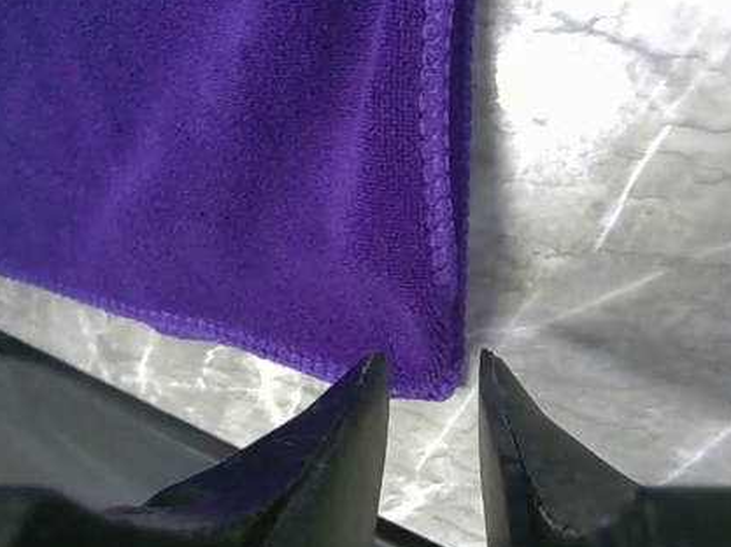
Q: Not the pixel distance, the real one: how far is pixel x=412, y=113 from pixel x=519, y=135?
A: around 2.3 cm
Q: Which sits closer to the camera, pixel x=519, y=135 or pixel x=6, y=2, in this frame?
A: pixel x=519, y=135
Q: Is pixel x=184, y=146 at less than 10 cm from the camera? Yes or no?
A: no
Q: Judging by depth only, is pixel x=700, y=307 nearer to the viewer than pixel x=279, y=284? Yes or no?
A: yes
